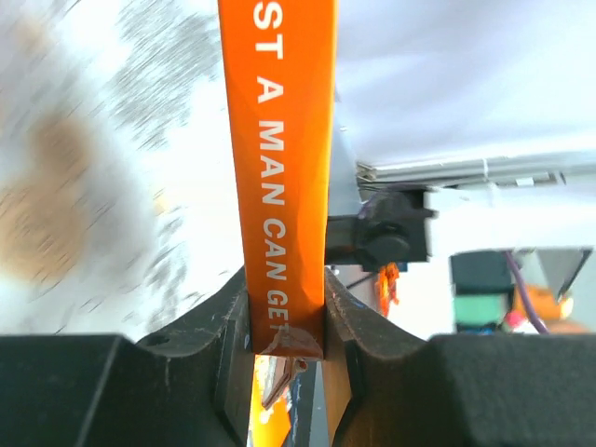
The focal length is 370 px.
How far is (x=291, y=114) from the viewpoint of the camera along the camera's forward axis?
3.18 inches

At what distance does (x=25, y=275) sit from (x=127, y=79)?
4.80 inches

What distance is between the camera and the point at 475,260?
7.388 ft

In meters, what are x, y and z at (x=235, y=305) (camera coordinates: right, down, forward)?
(-0.015, 0.021, 0.096)

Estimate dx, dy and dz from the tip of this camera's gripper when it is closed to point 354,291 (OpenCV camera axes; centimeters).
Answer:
(11.8, 10.1, 52.0)

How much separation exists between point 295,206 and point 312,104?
0.98 inches

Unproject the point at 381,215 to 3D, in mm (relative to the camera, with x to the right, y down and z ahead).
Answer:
(98, -12, 396)

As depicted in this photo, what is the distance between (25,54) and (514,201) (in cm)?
39.6

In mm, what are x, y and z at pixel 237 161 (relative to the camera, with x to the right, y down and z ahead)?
(-13, -16, 88)

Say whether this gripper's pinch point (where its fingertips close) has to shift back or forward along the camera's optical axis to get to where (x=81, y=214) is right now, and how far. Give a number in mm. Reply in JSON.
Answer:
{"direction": "forward", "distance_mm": 29}

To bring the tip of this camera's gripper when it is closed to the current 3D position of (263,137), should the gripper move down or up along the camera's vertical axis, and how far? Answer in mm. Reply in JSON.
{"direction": "up", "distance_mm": 39}

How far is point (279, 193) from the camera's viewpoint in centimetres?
9.0

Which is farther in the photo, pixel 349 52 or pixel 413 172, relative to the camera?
pixel 413 172

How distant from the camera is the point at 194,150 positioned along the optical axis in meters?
0.264

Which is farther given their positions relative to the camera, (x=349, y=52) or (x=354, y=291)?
(x=354, y=291)

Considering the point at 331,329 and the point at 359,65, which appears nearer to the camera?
the point at 331,329

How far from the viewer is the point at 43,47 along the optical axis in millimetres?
166

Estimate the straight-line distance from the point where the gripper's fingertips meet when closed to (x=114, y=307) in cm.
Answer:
10.5

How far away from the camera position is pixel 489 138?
661 millimetres

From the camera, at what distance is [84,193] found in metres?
0.181

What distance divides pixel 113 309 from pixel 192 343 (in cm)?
14.4

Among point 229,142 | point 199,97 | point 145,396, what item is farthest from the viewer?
point 229,142

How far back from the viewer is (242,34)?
74mm

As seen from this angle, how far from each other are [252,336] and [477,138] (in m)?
0.714

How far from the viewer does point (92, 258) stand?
183 millimetres

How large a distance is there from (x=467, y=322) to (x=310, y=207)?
2.349 m

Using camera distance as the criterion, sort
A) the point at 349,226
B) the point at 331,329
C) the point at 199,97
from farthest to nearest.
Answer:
the point at 349,226 > the point at 199,97 > the point at 331,329
